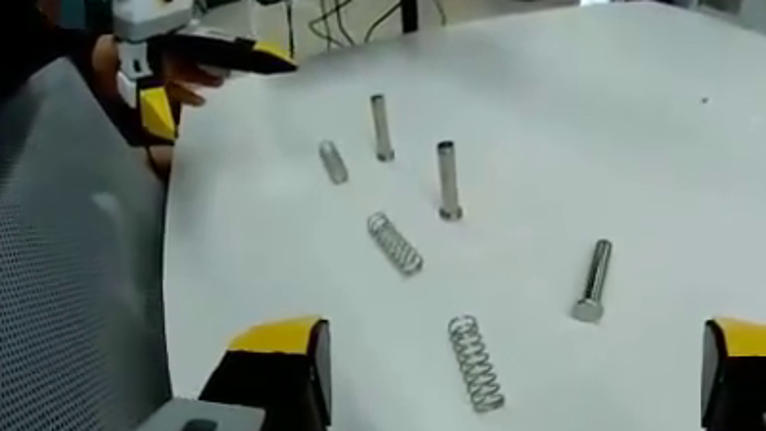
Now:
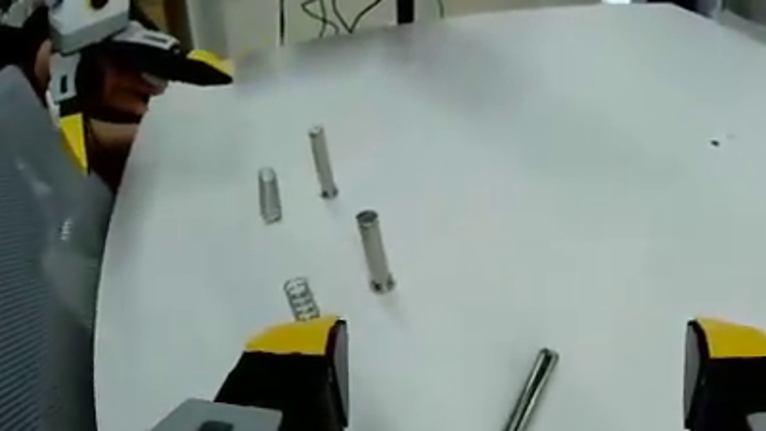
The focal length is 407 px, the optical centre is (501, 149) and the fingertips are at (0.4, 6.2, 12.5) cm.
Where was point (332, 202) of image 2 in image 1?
[389, 163]
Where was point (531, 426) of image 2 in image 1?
[603, 294]
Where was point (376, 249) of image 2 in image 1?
[450, 178]
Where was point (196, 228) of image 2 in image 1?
[264, 196]
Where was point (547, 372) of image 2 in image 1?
[606, 255]
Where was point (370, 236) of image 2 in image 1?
[447, 163]
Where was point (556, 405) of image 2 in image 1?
[618, 281]
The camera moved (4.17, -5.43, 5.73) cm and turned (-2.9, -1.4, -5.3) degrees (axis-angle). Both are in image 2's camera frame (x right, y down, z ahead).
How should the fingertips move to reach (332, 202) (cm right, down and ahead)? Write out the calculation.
Same point in image 1: (389, 163)
Lens distortion: too large to triangulate
Depth: about 29.0 cm
Right of the camera: about -13.0 cm
Down from the camera: about 4.1 cm
From the fingertips = (right, down, depth) - fingertips = (-13.0, 4.1, 29.0) - (0.4, 6.2, 12.5) = (-13.4, -2.1, 16.5) cm
Between the fingers? no
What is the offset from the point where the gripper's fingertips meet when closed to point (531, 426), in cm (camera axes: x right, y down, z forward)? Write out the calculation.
Same point in image 1: (603, 294)
Lens distortion: too large to triangulate
Depth: about 16.5 cm
Right of the camera: about 1.4 cm
Down from the camera: about 13.6 cm
From the fingertips = (right, down, depth) - fingertips = (1.4, 13.6, 16.5) - (0.4, 6.2, 12.5) = (1.0, 7.4, 4.0) cm
Between the fingers? no
